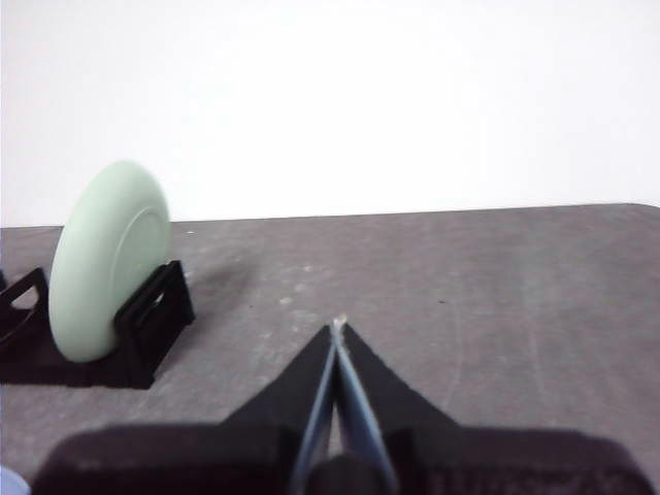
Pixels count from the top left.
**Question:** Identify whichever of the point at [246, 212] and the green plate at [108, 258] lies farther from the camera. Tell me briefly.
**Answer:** The point at [246, 212].

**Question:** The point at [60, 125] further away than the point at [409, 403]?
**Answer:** yes

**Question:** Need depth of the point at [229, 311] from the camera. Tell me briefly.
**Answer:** 21.6 inches or so.

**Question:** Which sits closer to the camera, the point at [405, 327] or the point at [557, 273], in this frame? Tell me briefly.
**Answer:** The nearer one is the point at [405, 327].

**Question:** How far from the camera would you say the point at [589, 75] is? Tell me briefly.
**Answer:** That's 27.1 inches.

